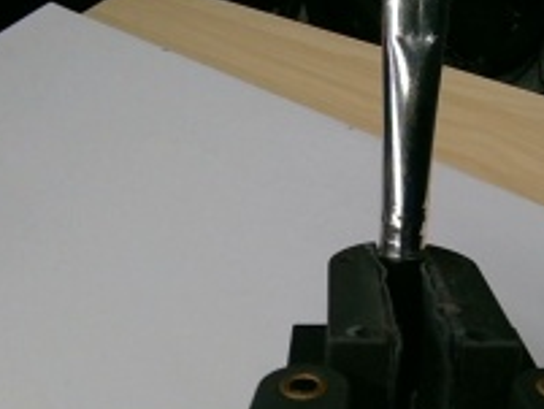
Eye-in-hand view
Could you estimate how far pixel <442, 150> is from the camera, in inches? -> 13.7 in
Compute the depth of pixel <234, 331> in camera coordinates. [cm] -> 27.1 cm
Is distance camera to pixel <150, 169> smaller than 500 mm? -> yep
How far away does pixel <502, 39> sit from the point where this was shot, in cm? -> 138.1 cm
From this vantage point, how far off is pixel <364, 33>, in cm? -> 145.4 cm
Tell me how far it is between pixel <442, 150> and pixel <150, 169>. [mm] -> 180 mm
